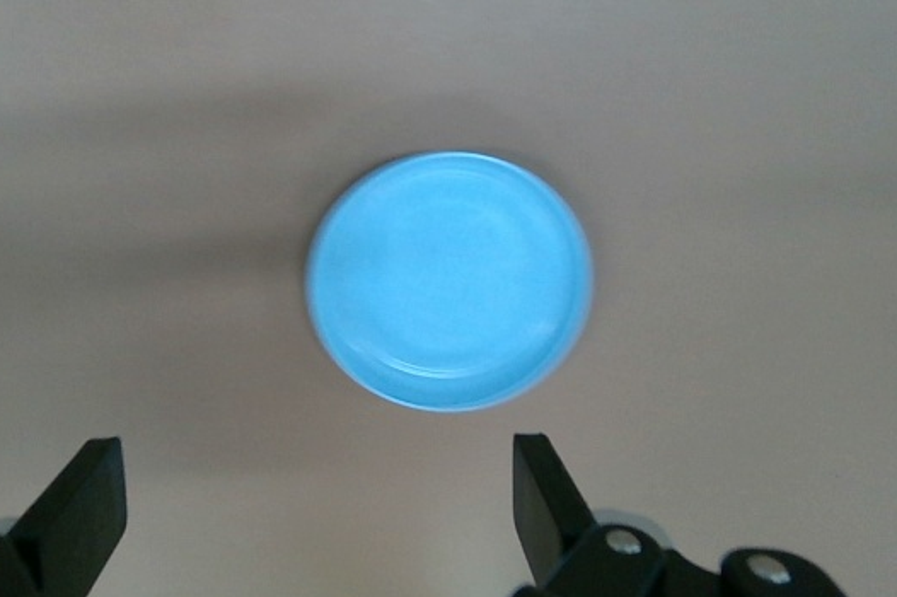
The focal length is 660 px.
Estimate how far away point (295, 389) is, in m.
0.518
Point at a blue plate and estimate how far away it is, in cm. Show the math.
Position in the image: (451, 272)
Endpoints: (307, 281), (590, 281)
Size in the image = 590 - 307 = 283 px
Actual size ≈ 20.0 cm
Depth = focal length × actual size / size in the image = 660 × 20.0 / 283 = 46.6 cm
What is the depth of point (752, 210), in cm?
47.6
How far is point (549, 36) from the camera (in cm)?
44.6
